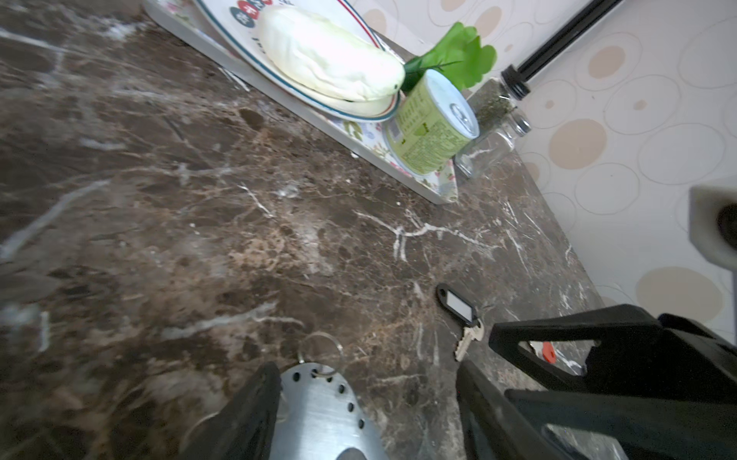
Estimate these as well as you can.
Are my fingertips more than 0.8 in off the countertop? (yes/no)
yes
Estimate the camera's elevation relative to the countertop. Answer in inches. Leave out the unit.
5
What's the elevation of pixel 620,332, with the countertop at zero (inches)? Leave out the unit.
4
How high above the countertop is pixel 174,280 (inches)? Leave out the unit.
0
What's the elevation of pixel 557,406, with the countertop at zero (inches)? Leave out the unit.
3
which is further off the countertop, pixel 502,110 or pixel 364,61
pixel 502,110
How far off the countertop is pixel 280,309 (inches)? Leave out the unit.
0
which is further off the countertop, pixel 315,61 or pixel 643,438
pixel 643,438
